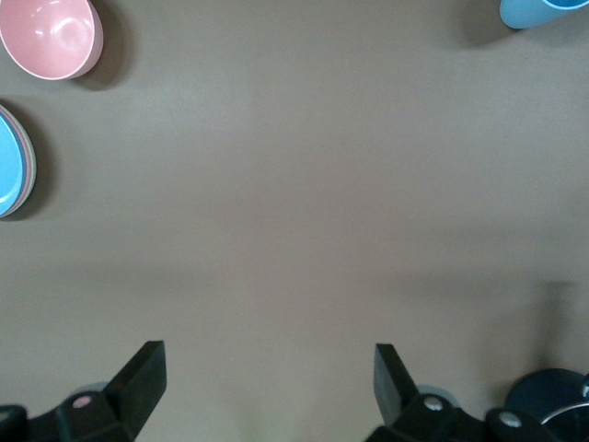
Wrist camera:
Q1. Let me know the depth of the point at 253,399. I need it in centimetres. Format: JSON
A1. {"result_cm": 61.9}

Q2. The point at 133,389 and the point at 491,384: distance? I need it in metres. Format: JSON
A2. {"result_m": 0.623}

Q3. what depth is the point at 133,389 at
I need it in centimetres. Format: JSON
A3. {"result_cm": 12.1}

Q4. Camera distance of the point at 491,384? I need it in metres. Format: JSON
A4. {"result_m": 0.574}

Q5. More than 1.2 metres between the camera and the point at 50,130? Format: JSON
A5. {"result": false}

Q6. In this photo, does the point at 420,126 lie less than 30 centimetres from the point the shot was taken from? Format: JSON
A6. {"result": false}

